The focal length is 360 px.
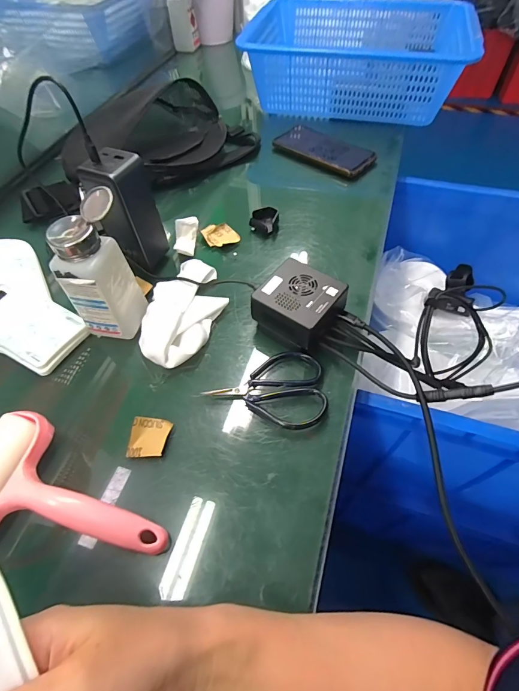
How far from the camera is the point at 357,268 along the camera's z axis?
1.498 ft

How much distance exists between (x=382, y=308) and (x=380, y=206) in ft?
0.624

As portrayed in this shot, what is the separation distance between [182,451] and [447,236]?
27.93 inches

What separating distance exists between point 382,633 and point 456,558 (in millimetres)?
735

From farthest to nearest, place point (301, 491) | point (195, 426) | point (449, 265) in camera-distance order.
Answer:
point (449, 265), point (195, 426), point (301, 491)

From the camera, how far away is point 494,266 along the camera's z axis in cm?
78.6

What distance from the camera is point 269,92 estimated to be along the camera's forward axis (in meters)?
0.659

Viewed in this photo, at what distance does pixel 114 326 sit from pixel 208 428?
149mm

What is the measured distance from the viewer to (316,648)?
0.211m

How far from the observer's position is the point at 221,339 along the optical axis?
399 mm

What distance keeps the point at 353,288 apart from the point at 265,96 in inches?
18.59

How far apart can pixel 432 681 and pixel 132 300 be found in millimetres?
388

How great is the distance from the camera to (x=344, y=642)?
0.708 feet

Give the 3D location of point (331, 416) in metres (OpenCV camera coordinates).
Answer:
(0.069, 0.068, 0.344)

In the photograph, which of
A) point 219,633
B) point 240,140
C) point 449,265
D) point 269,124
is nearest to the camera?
point 219,633

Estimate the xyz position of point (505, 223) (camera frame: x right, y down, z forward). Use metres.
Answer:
(0.475, -0.237, 0.692)

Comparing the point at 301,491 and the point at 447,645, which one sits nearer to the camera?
the point at 447,645

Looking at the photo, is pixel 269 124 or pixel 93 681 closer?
pixel 93 681

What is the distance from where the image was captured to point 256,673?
19.5 cm

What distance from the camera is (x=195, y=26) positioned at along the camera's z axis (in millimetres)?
915

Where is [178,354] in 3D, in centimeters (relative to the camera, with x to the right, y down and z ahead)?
(-8.5, 1.0, 37.6)

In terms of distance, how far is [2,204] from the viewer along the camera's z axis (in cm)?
60.5

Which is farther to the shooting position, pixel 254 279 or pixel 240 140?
pixel 240 140
